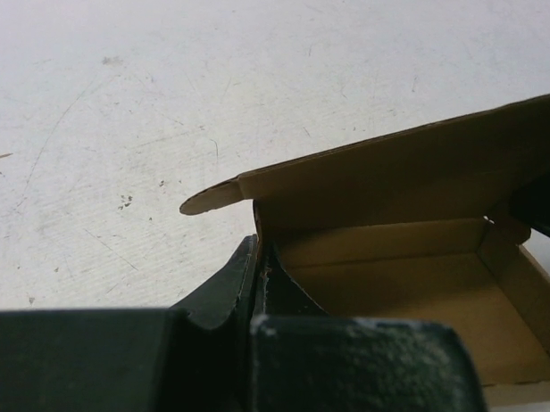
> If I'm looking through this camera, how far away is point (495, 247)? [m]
0.182 m
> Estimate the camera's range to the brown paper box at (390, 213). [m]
0.168 m
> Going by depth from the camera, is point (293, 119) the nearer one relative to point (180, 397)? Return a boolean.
false
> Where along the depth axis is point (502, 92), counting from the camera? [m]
0.286 m
